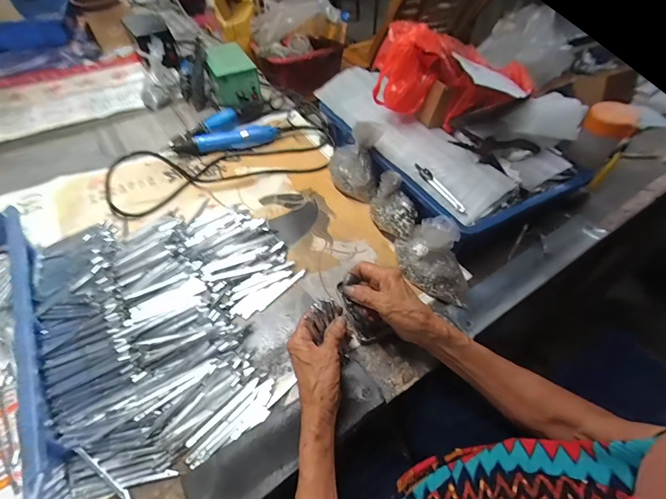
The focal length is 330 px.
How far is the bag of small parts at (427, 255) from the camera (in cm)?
44.7
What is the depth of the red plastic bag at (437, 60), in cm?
53.8
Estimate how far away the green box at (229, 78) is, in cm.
80.5
